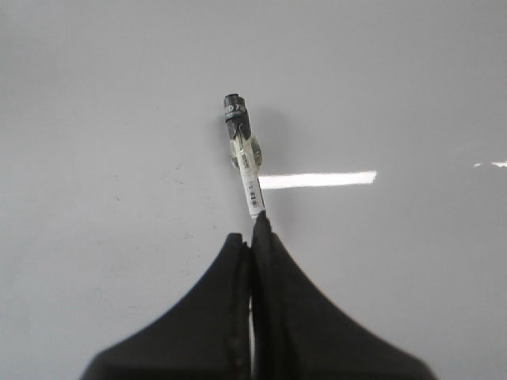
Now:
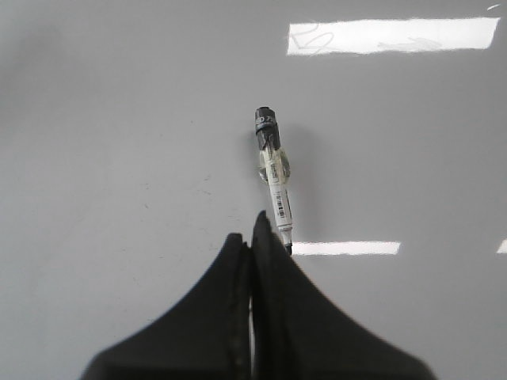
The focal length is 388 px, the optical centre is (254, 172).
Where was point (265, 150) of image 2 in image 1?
[236, 139]
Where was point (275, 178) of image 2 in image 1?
[247, 168]
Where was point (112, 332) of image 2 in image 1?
[95, 322]
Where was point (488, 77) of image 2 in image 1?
[459, 48]
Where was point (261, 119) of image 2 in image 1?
[230, 107]
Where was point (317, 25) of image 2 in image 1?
out of view
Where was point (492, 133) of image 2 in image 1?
[459, 108]
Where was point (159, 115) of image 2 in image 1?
[123, 103]
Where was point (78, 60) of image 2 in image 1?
[28, 44]
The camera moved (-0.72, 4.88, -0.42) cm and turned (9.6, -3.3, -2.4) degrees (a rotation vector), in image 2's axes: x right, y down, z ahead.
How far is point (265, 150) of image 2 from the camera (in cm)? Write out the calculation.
Match in image 1: (236, 139)
Lens distortion: small
Corrected for the turn = (236, 139) rotated by (-9.6, 3.3, 2.4) degrees = (258, 204)
Shift in y = 204 − 150 = 54 px
Pixels from centre = 204 − 172 = 32 px
Depth = (focal length × move down − pixels from centre × move ahead) ÷ shift = (388 × 4.88 − 32 × (-0.42)) ÷ 54 = (1893.44 − (-13.44)) ÷ 54 = 1906.88 ÷ 54 = 35.3 cm
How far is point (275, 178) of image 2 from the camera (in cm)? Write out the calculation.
Match in image 1: (247, 168)
Lens distortion: small
Corrected for the turn = (247, 168) rotated by (-9.6, 3.3, 2.4) degrees = (268, 234)
Shift in y = 234 − 178 = 56 px
Pixels from centre = 234 − 172 = 62 px
Depth = (focal length × move down − pixels from centre × move ahead) ÷ shift = (388 × 4.88 − 62 × (-0.42)) ÷ 56 = (1893.44 − (-26.04)) ÷ 56 = 1919.48 ÷ 56 = 34.3 cm
